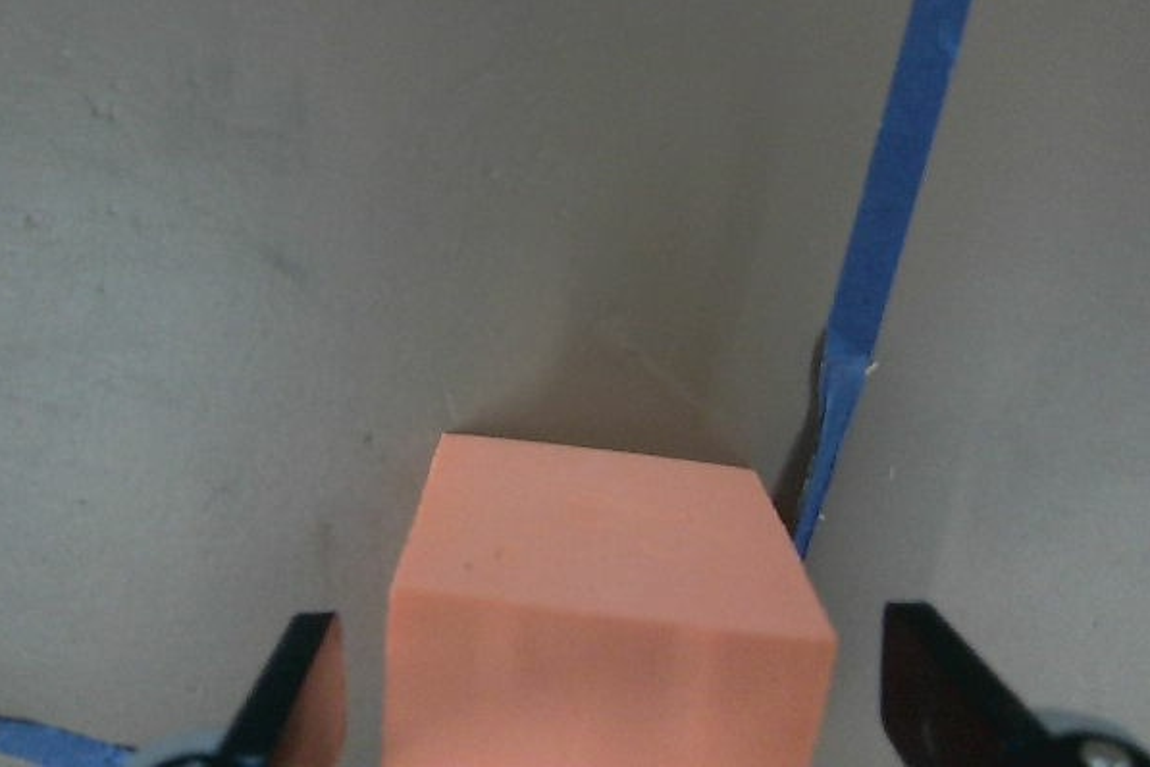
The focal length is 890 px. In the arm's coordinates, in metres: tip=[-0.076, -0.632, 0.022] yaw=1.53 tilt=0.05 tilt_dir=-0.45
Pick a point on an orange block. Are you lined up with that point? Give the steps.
Orange block: pixel (601, 608)
Going straight down, the gripper lands at: (606, 630)
Error right in the picture ≈ -0.001 m
Error up in the picture ≈ 0.023 m
Picture right, in the arm's axes = (cos(yaw), sin(yaw)) = (cos(1.53), sin(1.53)) = (0.041, 0.999)
Picture up, in the arm's axes = (-sin(yaw), cos(yaw)) = (-0.999, 0.041)
Move = error right × picture right + error up × picture up = -0.001 × (0.041, 0.999) + 0.023 × (-0.999, 0.041) = (-0.023, 0.000) m
New position = tip + move = (-0.076, -0.632) + (-0.023, 0.000) = (-0.099, -0.632) m
Length of the move = √((-0.023)² + 0.000²) = 0.023 m
Lined up (within 0.02 m)? 0.023 ≥ 0.02, so no
